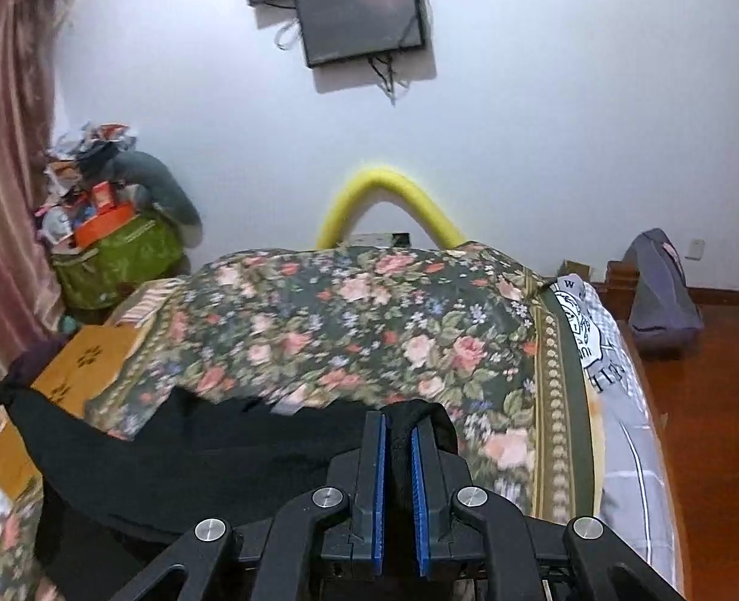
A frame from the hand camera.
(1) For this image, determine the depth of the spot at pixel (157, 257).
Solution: Roughly 149.0 centimeters.
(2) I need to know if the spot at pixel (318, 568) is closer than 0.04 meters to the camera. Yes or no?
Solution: No.
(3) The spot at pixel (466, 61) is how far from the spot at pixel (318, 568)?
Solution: I'd say 128.6 centimeters.
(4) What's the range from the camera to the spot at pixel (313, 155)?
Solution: About 131.0 centimeters from the camera.
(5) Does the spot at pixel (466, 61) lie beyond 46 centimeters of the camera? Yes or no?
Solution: Yes.
